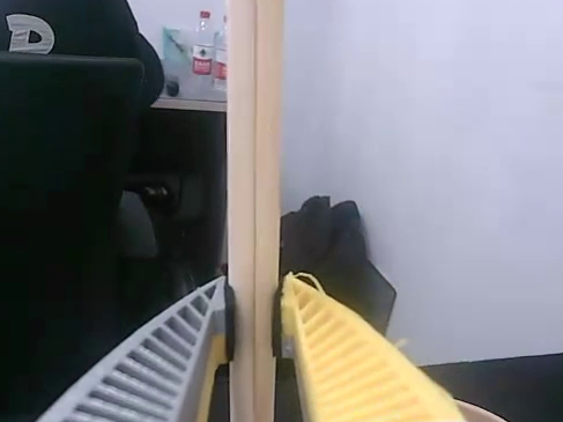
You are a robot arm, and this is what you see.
Say the depth of pixel column 517, row 10. Answer: 733 millimetres.
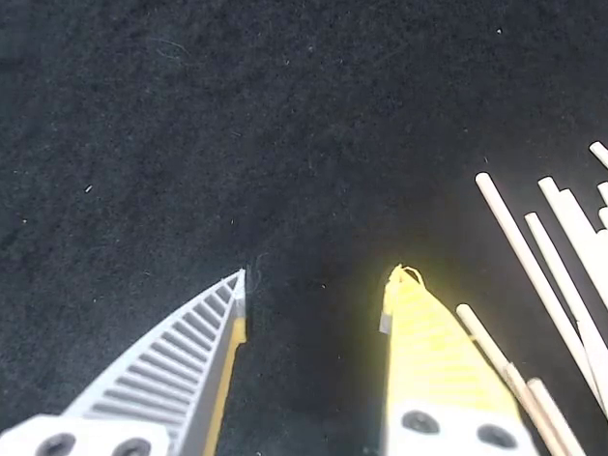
Say the depth of pixel column 39, row 173. Answer: 167 millimetres.
